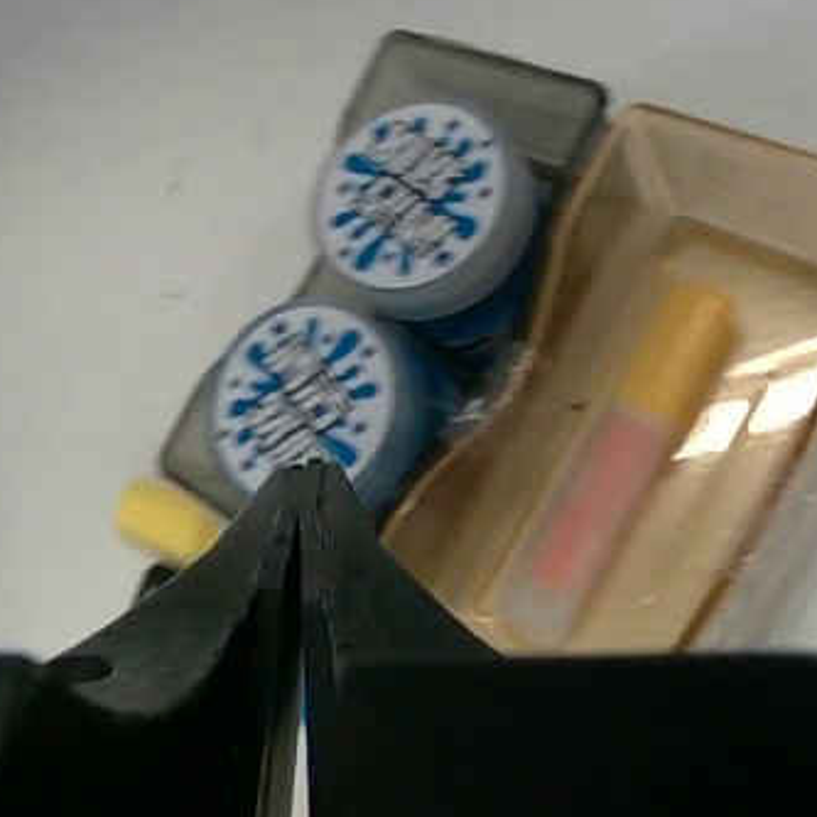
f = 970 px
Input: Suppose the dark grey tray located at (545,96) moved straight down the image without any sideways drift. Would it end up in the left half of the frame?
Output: no
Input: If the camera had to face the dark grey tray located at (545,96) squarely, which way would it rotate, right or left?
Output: right
